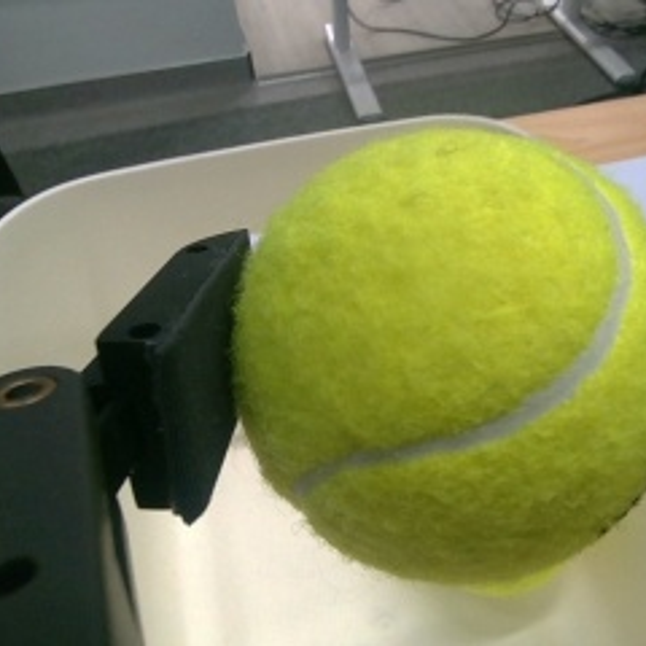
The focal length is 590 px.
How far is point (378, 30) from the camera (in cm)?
187.1
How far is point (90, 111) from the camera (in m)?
1.552
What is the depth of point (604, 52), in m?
1.787
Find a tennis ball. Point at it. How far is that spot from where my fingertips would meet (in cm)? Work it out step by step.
Where the fingertips would meet: at (437, 297), depth ≈ 10.8 cm
Tennis ball: at (461, 343), depth ≈ 5.5 cm
Ahead = object depth - fingertip depth = 5.5 - 10.8 = -5.3 cm
Right of the fingertips ≈ 0.0 cm
Down from the fingertips ≈ 0.7 cm
Total distance = √(ahead² + right² + down²) = √((-5.3)² + 0.0² + 0.7²) = 5.3 cm
